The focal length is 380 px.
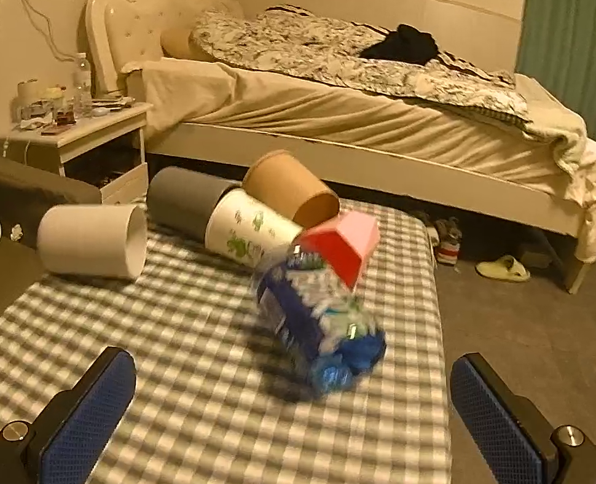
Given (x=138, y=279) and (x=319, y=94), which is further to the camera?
(x=319, y=94)

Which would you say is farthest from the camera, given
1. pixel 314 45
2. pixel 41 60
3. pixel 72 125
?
pixel 314 45

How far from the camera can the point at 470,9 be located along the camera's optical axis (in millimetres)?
2084

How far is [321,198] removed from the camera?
0.40m

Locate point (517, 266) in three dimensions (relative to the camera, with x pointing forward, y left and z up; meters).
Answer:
(1.337, -0.878, -0.097)

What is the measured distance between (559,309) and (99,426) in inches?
61.16

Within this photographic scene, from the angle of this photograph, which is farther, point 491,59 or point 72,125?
point 491,59

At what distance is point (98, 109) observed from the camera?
1.04 meters

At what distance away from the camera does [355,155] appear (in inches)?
48.22

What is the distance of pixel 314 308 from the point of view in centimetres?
24.8

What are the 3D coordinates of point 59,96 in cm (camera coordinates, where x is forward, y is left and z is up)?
(110.5, 86.6, 52.9)

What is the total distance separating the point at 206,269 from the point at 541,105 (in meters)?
1.45

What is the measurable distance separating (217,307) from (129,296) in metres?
0.09

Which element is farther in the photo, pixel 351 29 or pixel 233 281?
pixel 351 29

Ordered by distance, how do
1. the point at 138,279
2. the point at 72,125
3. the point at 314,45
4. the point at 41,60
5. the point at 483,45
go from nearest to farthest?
1. the point at 138,279
2. the point at 72,125
3. the point at 41,60
4. the point at 314,45
5. the point at 483,45

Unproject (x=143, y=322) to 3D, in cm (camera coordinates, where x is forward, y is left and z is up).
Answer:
(30.1, 13.2, -6.9)

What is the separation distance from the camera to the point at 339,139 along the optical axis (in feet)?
4.06

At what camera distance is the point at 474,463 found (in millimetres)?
687

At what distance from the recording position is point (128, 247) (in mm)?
355

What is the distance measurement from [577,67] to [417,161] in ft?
7.24

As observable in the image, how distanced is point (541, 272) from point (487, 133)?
71.1 cm

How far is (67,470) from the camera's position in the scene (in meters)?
0.06

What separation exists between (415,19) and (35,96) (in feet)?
7.73
